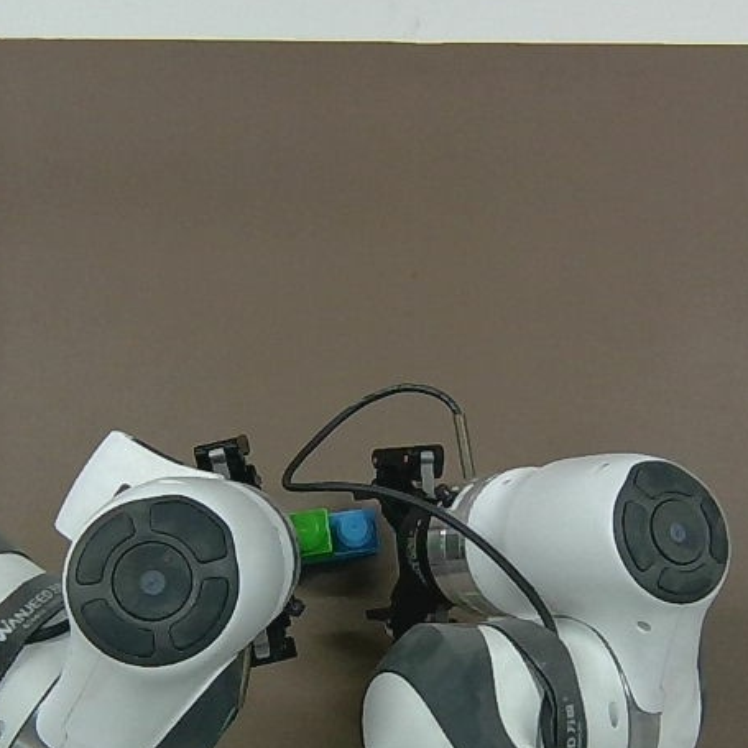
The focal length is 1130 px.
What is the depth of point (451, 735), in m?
0.51
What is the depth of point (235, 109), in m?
0.89
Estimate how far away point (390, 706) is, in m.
0.53
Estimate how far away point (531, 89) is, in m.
0.89
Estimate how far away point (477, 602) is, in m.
0.65
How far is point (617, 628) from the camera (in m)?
0.55
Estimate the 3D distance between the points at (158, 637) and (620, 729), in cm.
23.5
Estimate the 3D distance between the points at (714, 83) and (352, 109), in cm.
28.8
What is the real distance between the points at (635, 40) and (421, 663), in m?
0.61
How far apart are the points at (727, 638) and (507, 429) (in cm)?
22.9
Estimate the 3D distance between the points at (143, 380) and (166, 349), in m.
0.03
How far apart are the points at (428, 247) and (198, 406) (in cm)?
21.9
